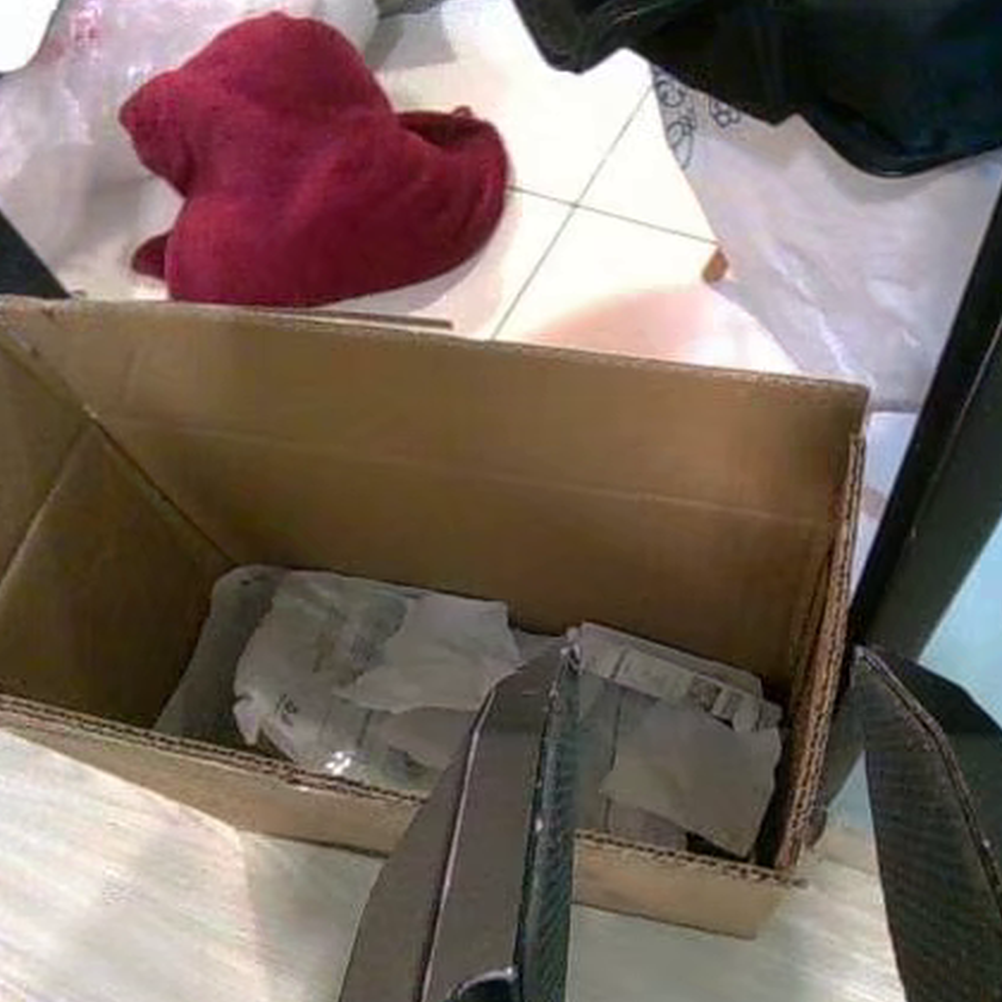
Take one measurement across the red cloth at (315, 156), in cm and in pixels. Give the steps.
Real size ~ 34.7 cm
Edges: (156, 172), (498, 139)
Size in the image = sqrt((498 - 156)**2 + (172 - 139)**2) = 344 px
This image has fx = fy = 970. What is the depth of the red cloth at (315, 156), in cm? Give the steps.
Distance from the camera = focal length * real size / size in the image = 970 * 34.7 / 344 = 97.8 cm
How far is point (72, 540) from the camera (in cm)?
55.1
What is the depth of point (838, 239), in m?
0.582
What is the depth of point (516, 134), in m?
1.106
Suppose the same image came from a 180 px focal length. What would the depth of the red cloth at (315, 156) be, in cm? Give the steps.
Distance from the camera = focal length * real size / size in the image = 180 * 34.7 / 344 = 18.2 cm
